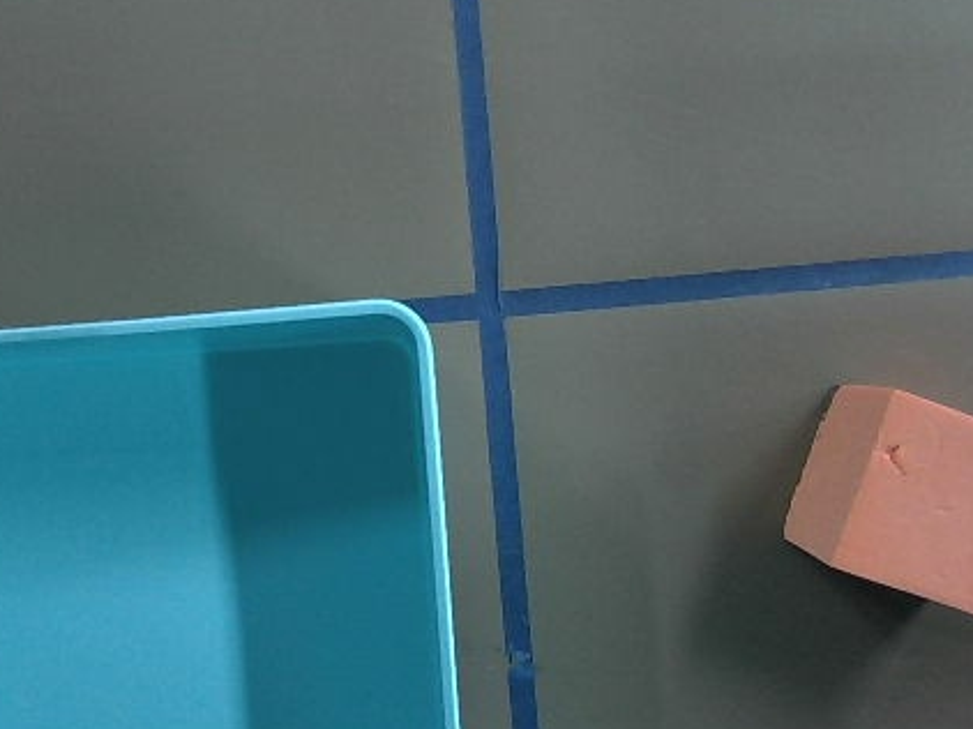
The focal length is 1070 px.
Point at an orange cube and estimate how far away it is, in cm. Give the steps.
Pixel: (930, 499)
Edges: (896, 587), (959, 410)
Size in pixels = sqrt((959 - 896)^2 + (587 - 410)^2) = 188 px
Physical size: about 6.0 cm
Distance from the camera = focal length * physical size / size in pixels = 1070 * 6.0 / 188 = 34.1 cm
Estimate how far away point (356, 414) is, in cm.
40.4
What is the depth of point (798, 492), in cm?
39.7
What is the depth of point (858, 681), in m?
0.404
